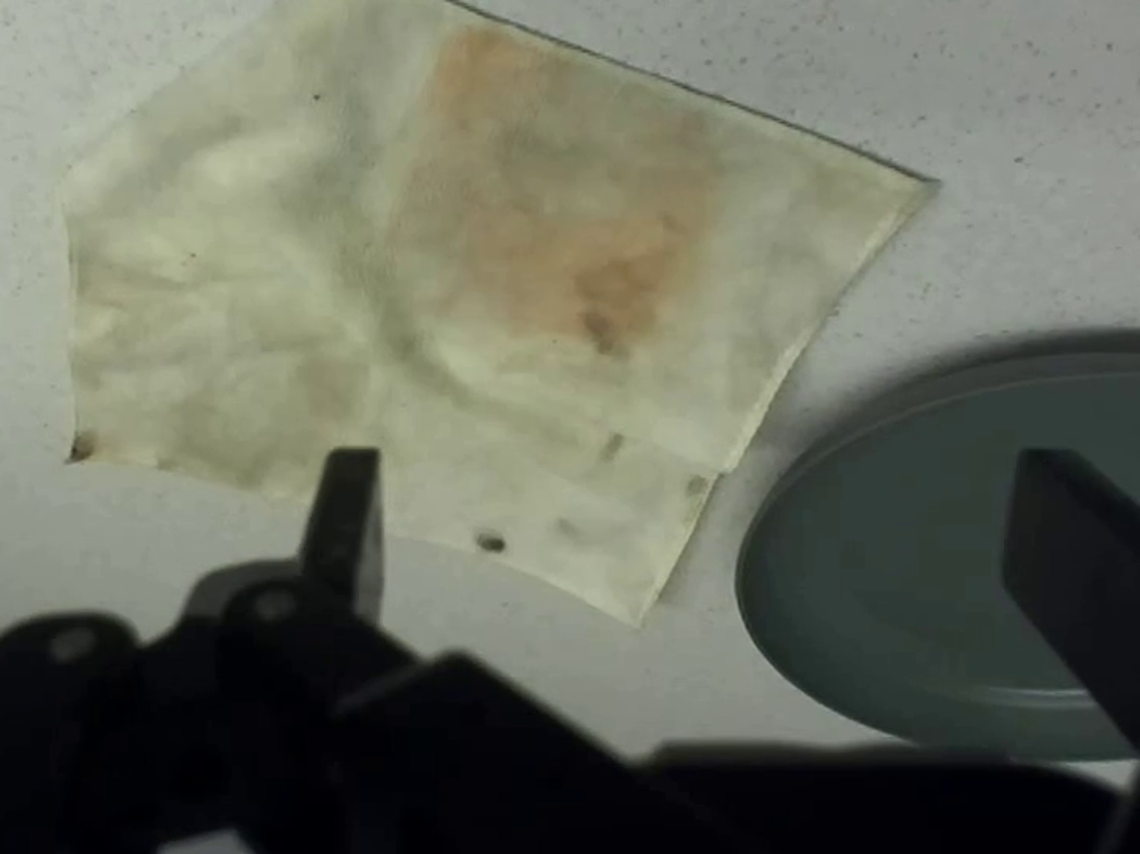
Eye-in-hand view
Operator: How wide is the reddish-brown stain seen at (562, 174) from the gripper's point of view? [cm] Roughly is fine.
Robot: 10
